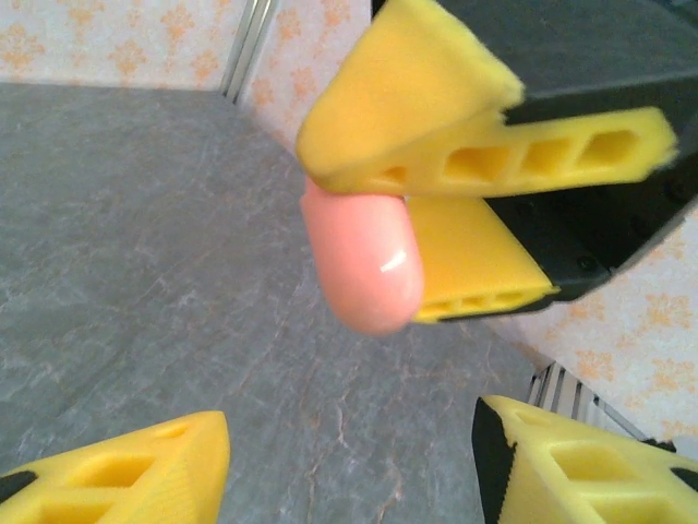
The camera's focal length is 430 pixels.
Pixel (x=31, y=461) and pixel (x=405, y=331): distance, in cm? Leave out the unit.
37.9
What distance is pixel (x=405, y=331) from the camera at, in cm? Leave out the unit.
52.7
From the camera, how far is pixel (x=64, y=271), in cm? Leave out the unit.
36.3
